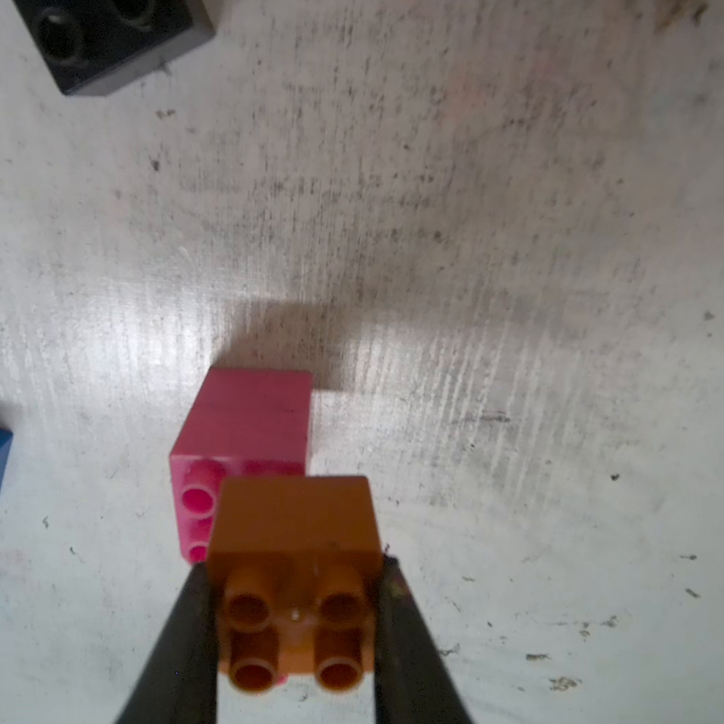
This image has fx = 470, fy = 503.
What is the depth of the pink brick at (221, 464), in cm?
10.8
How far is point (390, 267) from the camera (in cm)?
12.9
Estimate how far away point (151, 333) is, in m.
0.139
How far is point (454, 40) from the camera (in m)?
0.109
